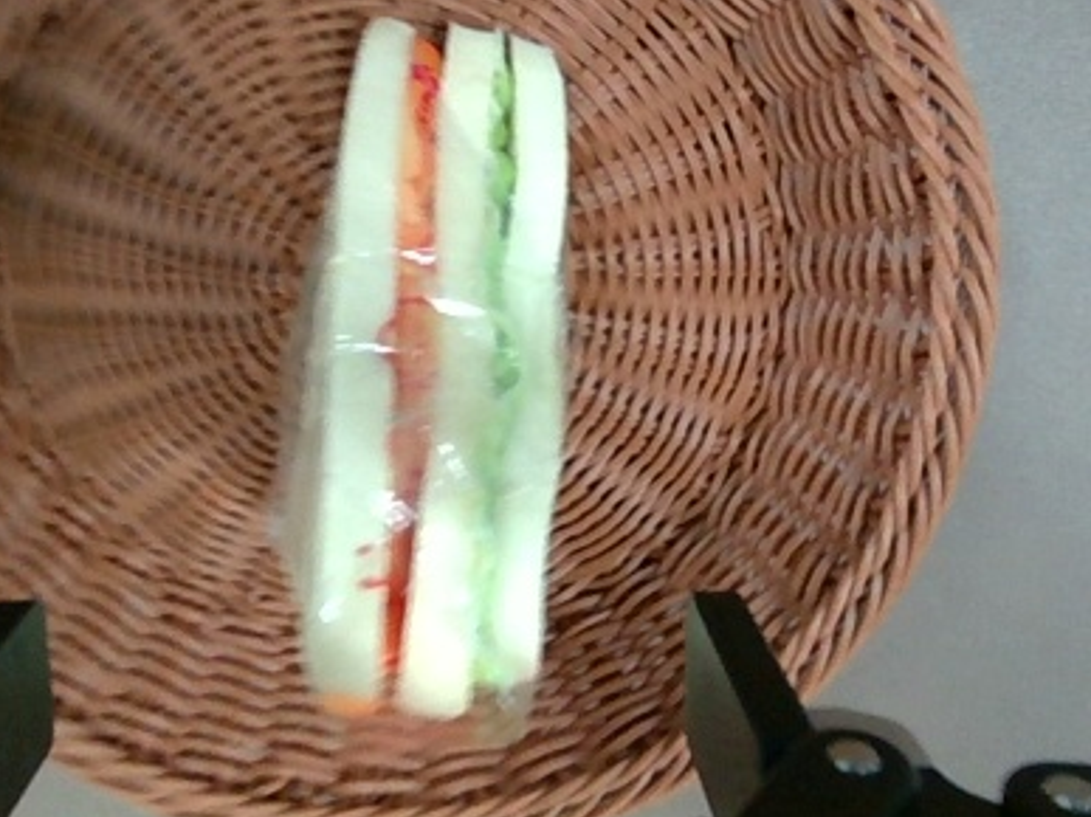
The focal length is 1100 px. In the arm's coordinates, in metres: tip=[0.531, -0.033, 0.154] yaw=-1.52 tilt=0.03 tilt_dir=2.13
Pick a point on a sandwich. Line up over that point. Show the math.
Sandwich: pixel (424, 384)
Where the gripper would land: (453, 495)
Gap right in the picture ~ -0.006 m
Gap up in the picture ~ 0.018 m
Picture right, in the arm's axes = (cos(yaw), sin(yaw)) = (cos(-1.52), sin(-1.52)) = (0.051, -0.999)
Picture up, in the arm's axes = (-sin(yaw), cos(yaw)) = (0.999, 0.051)
Move = gap right * picture right + gap up * picture up = -0.006 * (0.051, -0.999) + 0.018 * (0.999, 0.051) = (0.018, 0.007) m
New position = tip + move = (0.531, -0.033) + (0.018, 0.007) = (0.549, -0.026) m
Distance to move = sqrt(0.018**2 + 0.007**2) = 0.019 m
Lined up to begin with (within 0.02 m)? 0.019 < 0.02, so yes
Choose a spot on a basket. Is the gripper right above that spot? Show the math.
Basket: pixel (29, 212)
Where the gripper would land: (453, 495)
Gap right in the picture ~ -0.120 m
Gap up in the picture ~ 0.042 m
Picture right, in the arm's axes = (cos(yaw), sin(yaw)) = (cos(-1.52), sin(-1.52)) = (0.051, -0.999)
Picture up, in the arm's axes = (-sin(yaw), cos(yaw)) = (0.999, 0.051)
Move = gap right * picture right + gap up * picture up = -0.120 * (0.051, -0.999) + 0.042 * (0.999, 0.051) = (0.036, 0.122) m
New position = tip + move = (0.531, -0.033) + (0.036, 0.122) = (0.567, 0.089) m
Distance to move = sqrt(0.036**2 + 0.122**2) = 0.127 m
Lined up (within 0.02 m)? 0.127 >= 0.02, so no
